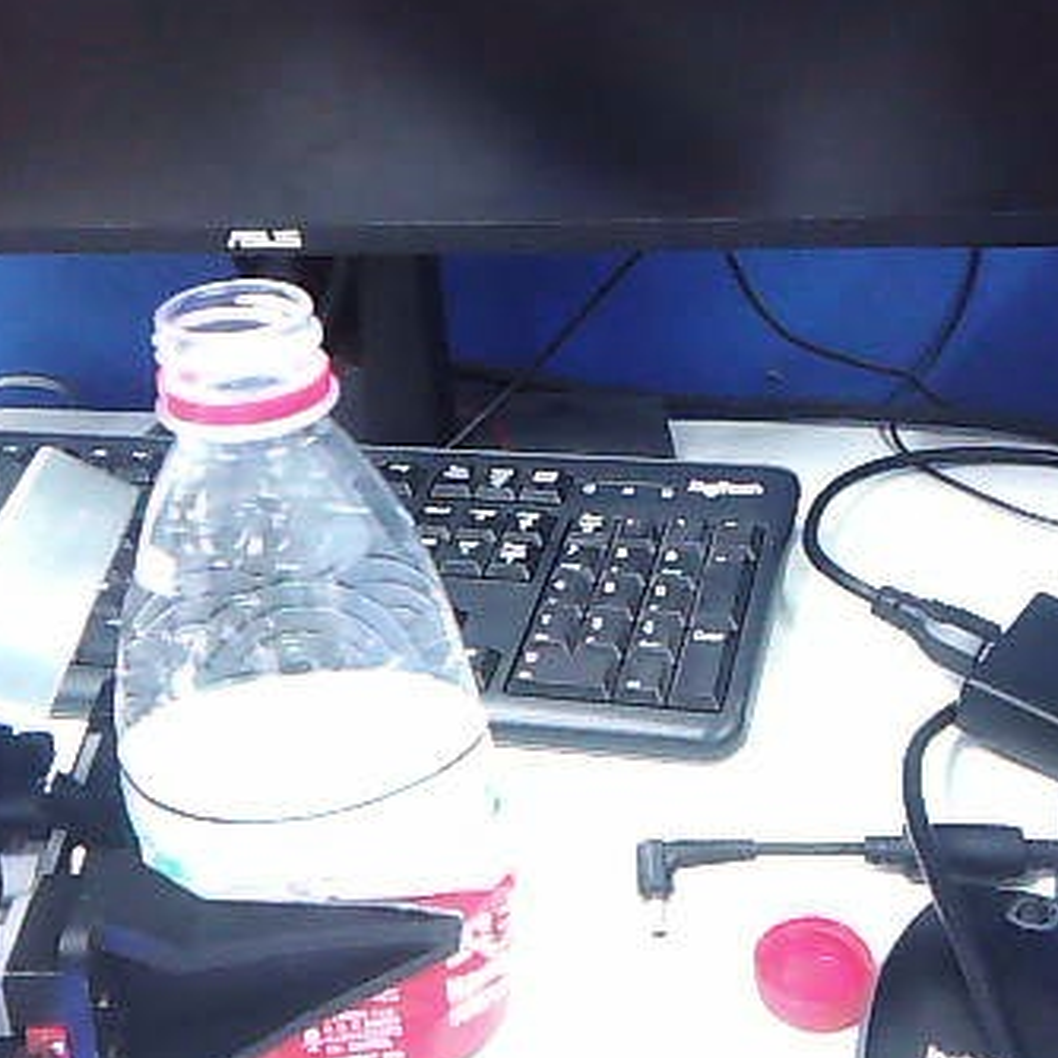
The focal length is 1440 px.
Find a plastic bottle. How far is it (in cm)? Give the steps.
Location: (302, 726)
Edges: (119, 714), (463, 664)
Size in the image = √((463 - 119)² + (714 - 664)²) = 348 px
Physical size ≈ 6.7 cm
Depth = focal length · physical size / size in the image = 1440 · 6.7 / 348 = 27.7 cm
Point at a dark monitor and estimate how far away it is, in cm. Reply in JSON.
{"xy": [321, 20], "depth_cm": 49.6}
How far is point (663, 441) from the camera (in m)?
0.660
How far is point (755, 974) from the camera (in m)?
0.398
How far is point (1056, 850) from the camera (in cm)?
42.2
